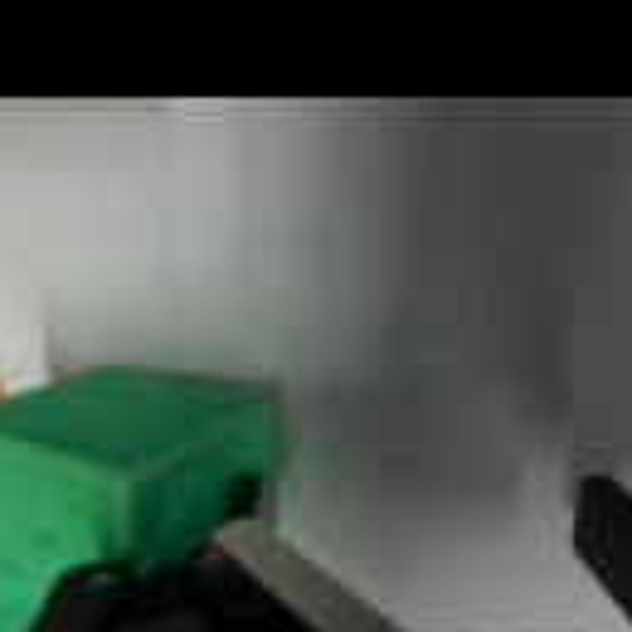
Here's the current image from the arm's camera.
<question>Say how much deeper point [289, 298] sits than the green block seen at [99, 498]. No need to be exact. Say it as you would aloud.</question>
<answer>Two inches.</answer>
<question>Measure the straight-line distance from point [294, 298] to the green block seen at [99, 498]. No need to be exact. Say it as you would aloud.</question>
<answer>Three inches.</answer>
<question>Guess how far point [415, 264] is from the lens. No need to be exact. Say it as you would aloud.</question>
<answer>Six inches.</answer>
